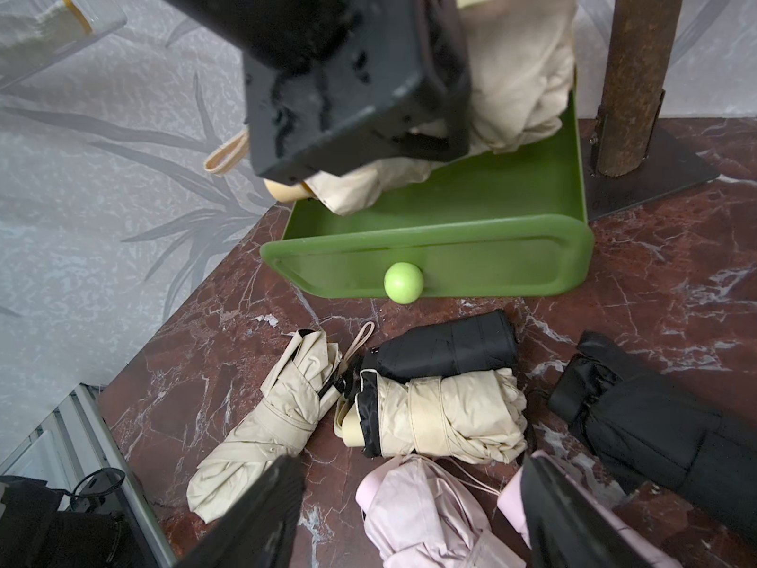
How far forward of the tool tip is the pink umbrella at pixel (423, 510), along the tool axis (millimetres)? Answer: 70
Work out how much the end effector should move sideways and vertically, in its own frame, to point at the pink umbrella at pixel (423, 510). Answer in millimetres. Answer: right by 9, down by 140
